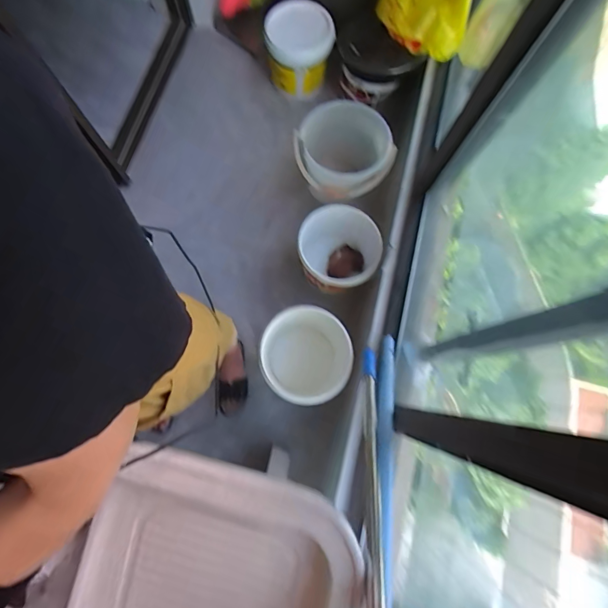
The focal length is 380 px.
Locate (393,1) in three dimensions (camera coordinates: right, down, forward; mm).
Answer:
(299, -1019, 1214)

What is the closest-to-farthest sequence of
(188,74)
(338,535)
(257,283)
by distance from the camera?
(338,535)
(257,283)
(188,74)

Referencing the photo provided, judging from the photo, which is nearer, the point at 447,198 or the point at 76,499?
the point at 76,499

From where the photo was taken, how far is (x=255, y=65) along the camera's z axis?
154.7 cm

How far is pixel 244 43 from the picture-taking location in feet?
5.098

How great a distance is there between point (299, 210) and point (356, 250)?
27.6 centimetres

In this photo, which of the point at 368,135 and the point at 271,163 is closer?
the point at 368,135

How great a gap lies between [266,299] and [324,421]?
0.462 m

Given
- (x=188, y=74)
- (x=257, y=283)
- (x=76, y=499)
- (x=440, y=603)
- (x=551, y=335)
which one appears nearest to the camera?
(x=76, y=499)

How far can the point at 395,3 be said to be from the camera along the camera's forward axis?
1.209 m

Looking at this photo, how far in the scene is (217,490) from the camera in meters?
0.516

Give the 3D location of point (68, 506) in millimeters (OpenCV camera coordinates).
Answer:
(-163, 138, 263)

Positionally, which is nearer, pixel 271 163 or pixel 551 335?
pixel 551 335

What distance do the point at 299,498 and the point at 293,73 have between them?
4.788 ft

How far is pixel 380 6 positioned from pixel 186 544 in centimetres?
166.1

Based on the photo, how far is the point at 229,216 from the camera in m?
1.542

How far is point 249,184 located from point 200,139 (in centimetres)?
31.5

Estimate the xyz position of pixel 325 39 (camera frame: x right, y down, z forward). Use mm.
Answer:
(76, -942, 1278)

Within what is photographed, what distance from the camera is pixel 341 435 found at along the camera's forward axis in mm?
1059

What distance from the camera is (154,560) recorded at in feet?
1.786

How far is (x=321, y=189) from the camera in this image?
1.294 m

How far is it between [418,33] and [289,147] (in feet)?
1.836

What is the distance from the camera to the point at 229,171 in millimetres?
1557
